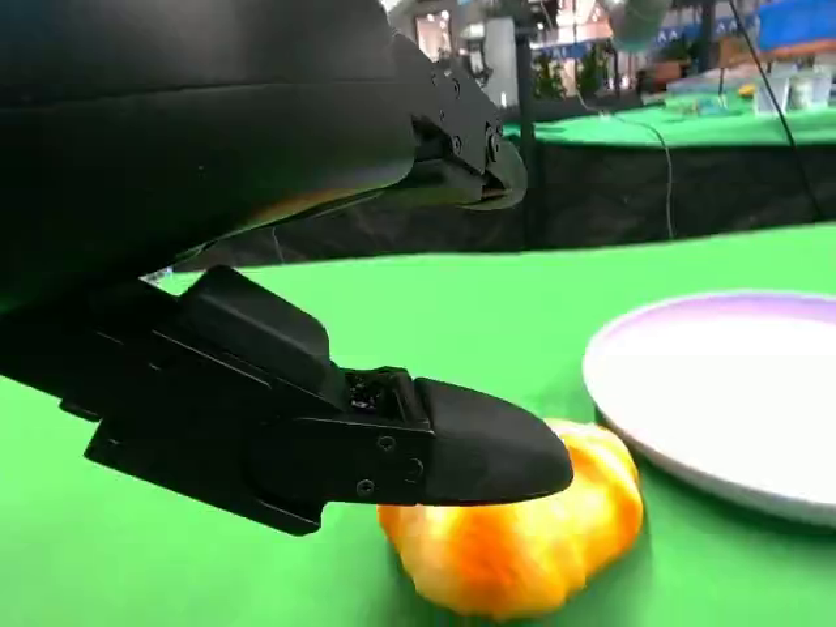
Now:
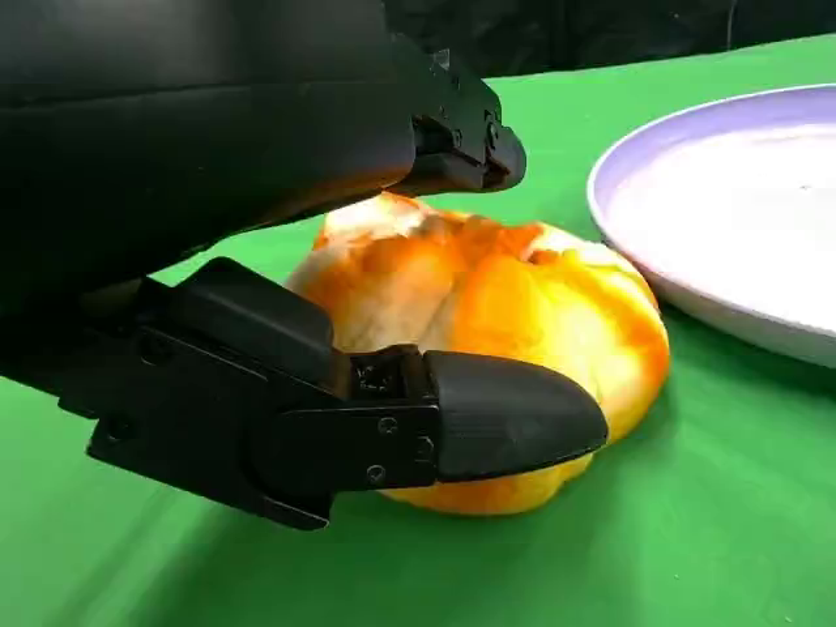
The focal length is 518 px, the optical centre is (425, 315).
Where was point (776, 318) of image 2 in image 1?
[727, 477]
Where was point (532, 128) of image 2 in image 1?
[527, 305]
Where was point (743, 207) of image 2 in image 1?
[699, 383]
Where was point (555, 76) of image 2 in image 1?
[538, 255]
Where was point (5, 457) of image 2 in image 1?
[148, 591]
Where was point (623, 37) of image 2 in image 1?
[585, 212]
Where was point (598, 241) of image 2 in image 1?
[596, 409]
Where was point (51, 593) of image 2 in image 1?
out of view
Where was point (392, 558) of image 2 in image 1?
out of view
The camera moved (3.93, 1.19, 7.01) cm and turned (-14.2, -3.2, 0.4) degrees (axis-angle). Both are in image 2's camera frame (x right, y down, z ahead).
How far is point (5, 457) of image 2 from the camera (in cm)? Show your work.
In image 1: (148, 591)
Lens distortion: small
Corrected for the turn = (148, 591) rotated by (14.2, 3.2, -0.4) degrees = (208, 439)
Parallax in x = 208 - 5 = 203 px
Pixels from centre = 208 - 425 = -217 px
Depth = (focal length * move right - pixels from centre * move ahead) / parallax = (518 * 3.93 - (-217) * 7.01) / 203 = (2035.74 - (-1521.17)) / 203 = 3556.91 / 203 = 17.5 cm
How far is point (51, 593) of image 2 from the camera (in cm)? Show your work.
In image 1: out of view, so can't triangulate
Estimated depth ~ 12.7 cm
